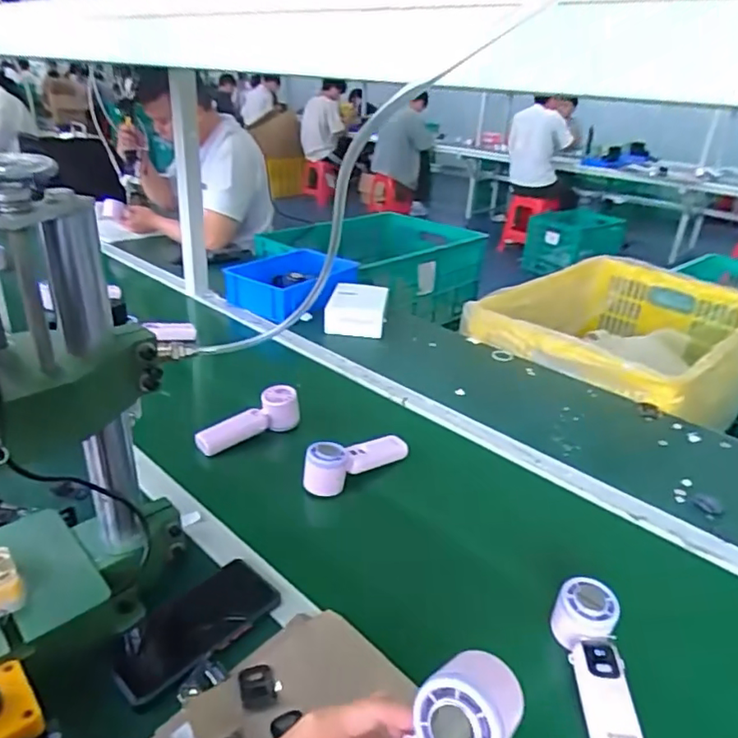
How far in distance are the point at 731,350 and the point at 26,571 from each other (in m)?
1.233

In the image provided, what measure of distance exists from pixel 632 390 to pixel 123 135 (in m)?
1.713

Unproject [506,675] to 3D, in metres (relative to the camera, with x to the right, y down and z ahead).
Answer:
(0.090, 0.201, 0.372)

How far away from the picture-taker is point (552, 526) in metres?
0.747

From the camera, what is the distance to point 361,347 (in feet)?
3.972

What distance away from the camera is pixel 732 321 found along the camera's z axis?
4.706ft

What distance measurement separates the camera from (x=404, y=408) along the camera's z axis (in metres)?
0.975

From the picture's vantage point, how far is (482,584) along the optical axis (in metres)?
0.715

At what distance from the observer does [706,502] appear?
77.6 cm

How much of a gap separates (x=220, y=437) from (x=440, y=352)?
0.534m

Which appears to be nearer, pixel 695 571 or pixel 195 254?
pixel 695 571

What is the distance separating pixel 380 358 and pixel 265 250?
2.083 ft

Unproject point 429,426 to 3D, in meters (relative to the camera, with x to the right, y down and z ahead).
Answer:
(0.099, 0.095, 0.931)

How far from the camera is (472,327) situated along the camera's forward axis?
1241mm

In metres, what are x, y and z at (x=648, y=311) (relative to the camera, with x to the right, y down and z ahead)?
(0.790, -0.164, 1.606)

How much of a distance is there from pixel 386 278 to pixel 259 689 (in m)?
1.297

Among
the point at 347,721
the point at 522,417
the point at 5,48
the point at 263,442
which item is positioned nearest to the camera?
the point at 347,721

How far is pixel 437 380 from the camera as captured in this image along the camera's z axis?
113.0cm

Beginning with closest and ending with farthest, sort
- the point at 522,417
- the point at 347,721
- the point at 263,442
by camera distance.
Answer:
the point at 347,721 → the point at 263,442 → the point at 522,417

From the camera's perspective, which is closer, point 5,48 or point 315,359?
point 5,48

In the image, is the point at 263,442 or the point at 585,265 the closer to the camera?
the point at 263,442

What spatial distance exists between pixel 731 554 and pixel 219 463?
710 mm

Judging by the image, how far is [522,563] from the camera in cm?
71.1
